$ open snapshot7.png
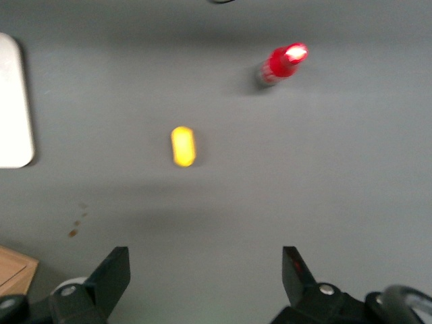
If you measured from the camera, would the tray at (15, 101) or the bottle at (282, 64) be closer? the bottle
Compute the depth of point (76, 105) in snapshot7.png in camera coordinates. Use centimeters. about 53.9cm
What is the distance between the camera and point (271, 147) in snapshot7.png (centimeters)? about 56.4cm
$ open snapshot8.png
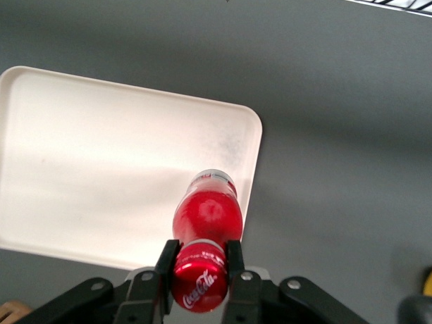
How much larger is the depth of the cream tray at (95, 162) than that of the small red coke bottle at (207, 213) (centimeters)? about 23.0cm
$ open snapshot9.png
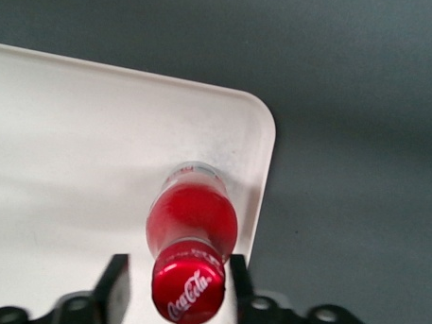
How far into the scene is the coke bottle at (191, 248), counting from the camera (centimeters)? about 13.6cm
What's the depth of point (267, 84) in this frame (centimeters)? about 30.9cm
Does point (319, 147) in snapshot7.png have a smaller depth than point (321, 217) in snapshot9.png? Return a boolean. false
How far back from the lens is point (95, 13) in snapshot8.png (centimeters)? about 38.1cm
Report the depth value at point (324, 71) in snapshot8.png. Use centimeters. about 39.5cm
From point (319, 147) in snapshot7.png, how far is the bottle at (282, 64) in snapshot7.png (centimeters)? about 24.3cm
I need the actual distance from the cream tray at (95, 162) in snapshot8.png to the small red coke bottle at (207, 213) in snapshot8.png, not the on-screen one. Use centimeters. about 28.9cm
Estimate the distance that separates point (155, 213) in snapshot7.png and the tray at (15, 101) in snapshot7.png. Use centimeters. about 37.1cm
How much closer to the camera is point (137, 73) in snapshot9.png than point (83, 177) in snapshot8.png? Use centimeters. 10.2cm
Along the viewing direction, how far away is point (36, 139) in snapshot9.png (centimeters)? about 29.7cm
